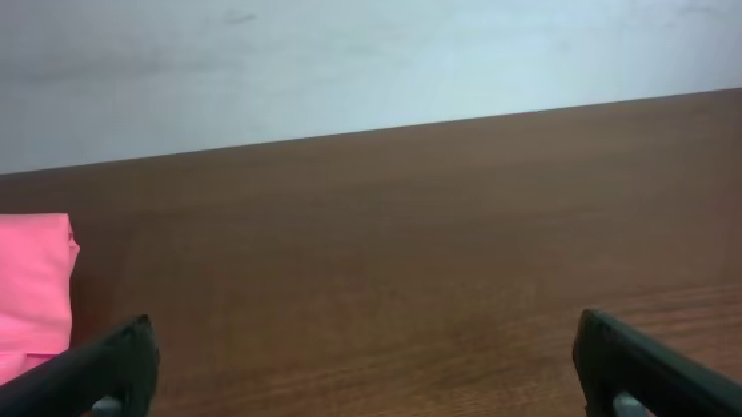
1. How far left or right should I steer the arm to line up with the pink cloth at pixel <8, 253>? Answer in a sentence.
The lateral shift required before the jaws line up with the pink cloth at pixel <8, 253> is 271 mm to the left.
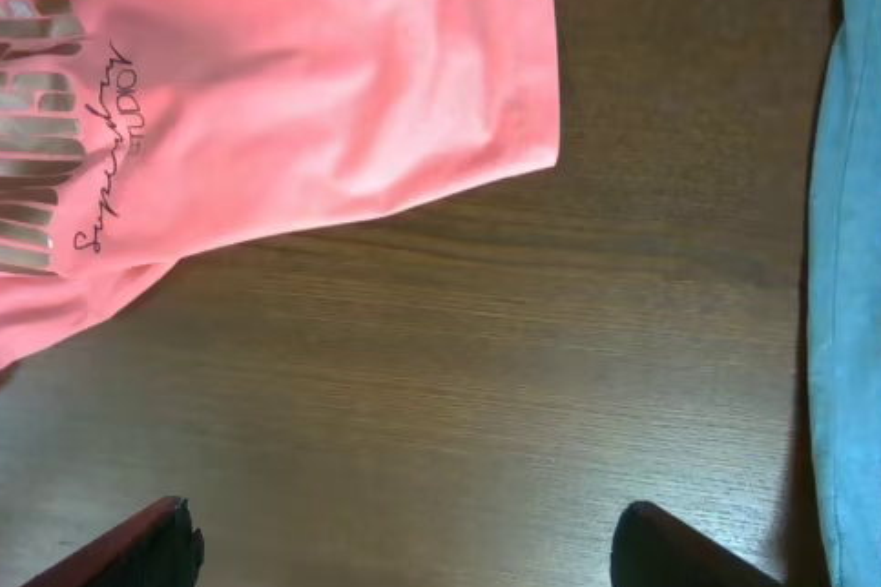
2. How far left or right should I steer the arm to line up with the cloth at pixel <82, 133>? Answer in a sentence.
The lateral shift required before the jaws line up with the cloth at pixel <82, 133> is 177 mm to the left.
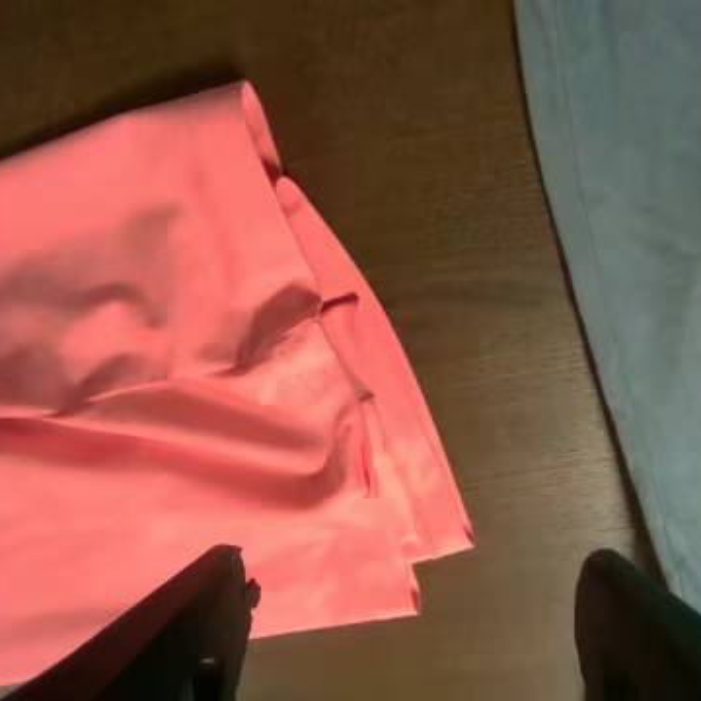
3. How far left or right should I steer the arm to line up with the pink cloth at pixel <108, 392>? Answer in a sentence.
The lateral shift required before the jaws line up with the pink cloth at pixel <108, 392> is 120 mm to the left.
